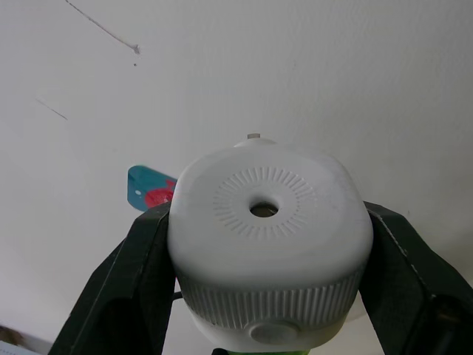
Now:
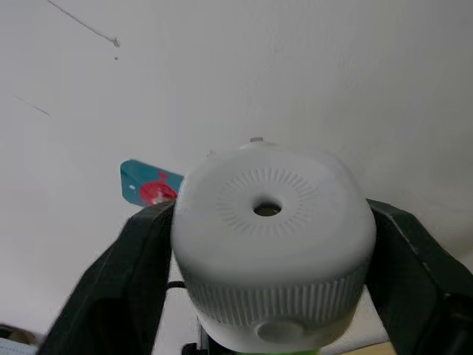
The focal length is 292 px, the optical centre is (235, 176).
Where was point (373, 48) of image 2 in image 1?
[383, 66]
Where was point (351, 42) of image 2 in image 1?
[363, 60]
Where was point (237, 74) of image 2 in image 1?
[254, 84]
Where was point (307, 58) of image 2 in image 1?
[321, 73]
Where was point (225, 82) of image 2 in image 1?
[242, 92]
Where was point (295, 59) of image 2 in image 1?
[310, 73]
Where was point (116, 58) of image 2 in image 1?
[135, 64]
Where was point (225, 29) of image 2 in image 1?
[246, 42]
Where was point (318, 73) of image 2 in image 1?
[331, 87]
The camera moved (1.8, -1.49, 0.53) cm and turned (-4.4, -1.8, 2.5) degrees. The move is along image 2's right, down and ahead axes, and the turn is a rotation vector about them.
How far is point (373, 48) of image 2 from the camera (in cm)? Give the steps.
Match in image 1: (383, 66)
Lens distortion: small
Corrected for the turn = (383, 66) rotated by (4.4, 1.8, -2.5) degrees = (394, 30)
Shift in x = 394 - 373 = 21 px
Pixels from centre = 394 - 235 = 159 px
Depth = (focal length × move right - pixels from centre × move ahead) / shift = (292 × 1.8 - 159 × 0.53) / 21 = (525.6 - 84.27) / 21 = 441.33 / 21 = 21.0 cm
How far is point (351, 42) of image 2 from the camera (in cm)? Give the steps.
Match in image 1: (363, 60)
Lens distortion: small
Corrected for the turn = (363, 60) rotated by (4.4, 1.8, -2.5) degrees = (373, 25)
Shift in x = 373 - 351 = 22 px
Pixels from centre = 373 - 235 = 138 px
Depth = (focal length × move right - pixels from centre × move ahead) / shift = (292 × 1.8 - 138 × 0.53) / 22 = (525.6 - 73.14) / 22 = 452.46 / 22 = 20.6 cm
